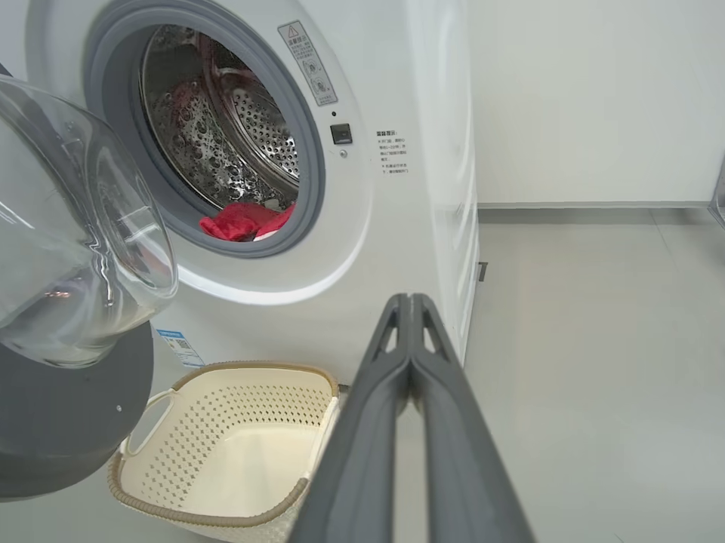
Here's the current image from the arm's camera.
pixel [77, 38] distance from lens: 0.421 m
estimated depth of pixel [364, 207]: 0.447 m
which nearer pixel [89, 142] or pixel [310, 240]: Pixel [89, 142]
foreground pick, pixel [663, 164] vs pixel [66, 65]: Pixel [66, 65]
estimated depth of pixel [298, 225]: 0.492 m
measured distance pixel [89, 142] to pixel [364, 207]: 0.272 m
